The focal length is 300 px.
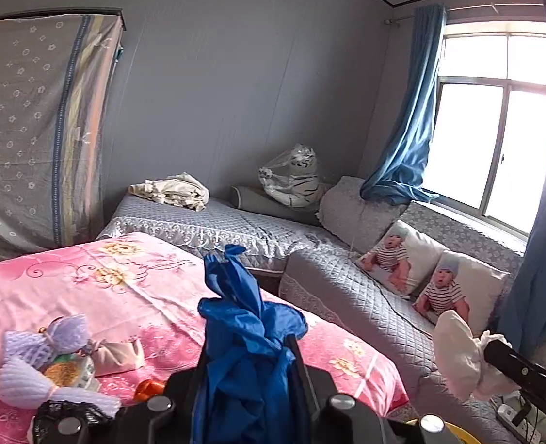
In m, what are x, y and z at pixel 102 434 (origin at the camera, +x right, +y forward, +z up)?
(-0.046, 0.055, -0.055)

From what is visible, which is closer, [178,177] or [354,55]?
[178,177]

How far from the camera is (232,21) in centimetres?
205.2

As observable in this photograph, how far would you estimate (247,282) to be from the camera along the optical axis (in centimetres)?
12.1

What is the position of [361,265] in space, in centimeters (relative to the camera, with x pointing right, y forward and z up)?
(49.1, 158.8, -22.9)

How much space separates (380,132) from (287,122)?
35.91 inches

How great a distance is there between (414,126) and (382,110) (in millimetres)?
782

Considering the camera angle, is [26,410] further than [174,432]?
Yes

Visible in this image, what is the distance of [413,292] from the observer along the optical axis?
1365 millimetres

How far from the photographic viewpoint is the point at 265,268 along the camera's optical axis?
1577 millimetres

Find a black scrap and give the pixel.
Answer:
(64, 417)

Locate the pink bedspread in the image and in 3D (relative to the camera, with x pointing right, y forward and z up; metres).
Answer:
(132, 293), at (-0.260, 0.496, -0.126)

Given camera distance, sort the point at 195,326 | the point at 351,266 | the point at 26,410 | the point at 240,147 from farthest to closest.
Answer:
the point at 240,147, the point at 351,266, the point at 195,326, the point at 26,410

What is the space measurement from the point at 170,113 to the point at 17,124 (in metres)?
1.149

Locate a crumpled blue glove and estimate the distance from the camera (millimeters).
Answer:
(248, 371), 88 millimeters

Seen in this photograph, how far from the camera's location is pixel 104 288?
1.578ft

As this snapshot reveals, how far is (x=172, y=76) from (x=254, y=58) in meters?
0.674

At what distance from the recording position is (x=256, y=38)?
2170mm

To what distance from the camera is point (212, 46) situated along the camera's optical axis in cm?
206.3

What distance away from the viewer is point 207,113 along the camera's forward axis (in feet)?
7.257
